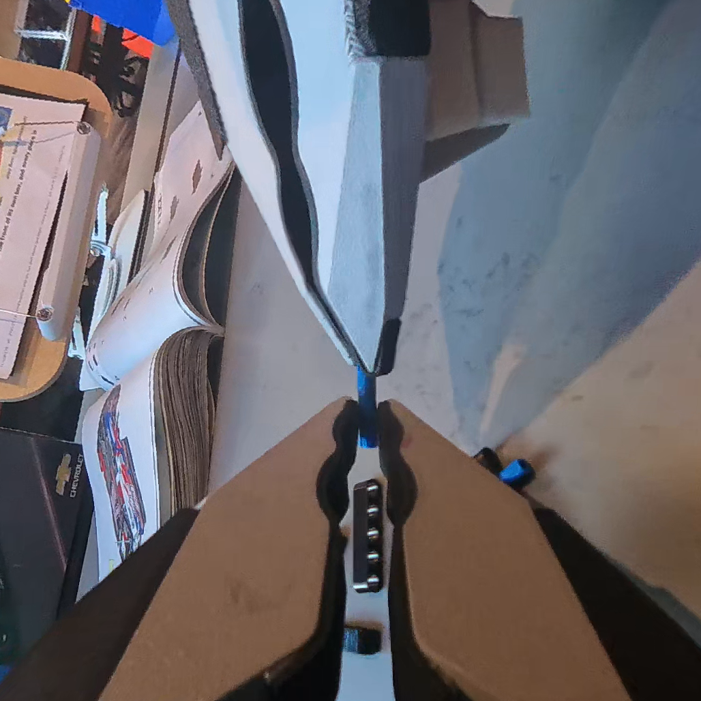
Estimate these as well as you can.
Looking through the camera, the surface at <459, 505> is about 9.2 cm away.
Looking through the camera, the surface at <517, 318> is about 16.4 cm away.
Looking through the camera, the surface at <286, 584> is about 7.6 cm away.
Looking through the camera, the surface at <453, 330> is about 18.5 cm away.
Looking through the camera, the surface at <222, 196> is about 39.0 cm away.
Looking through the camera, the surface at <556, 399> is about 14.4 cm away.
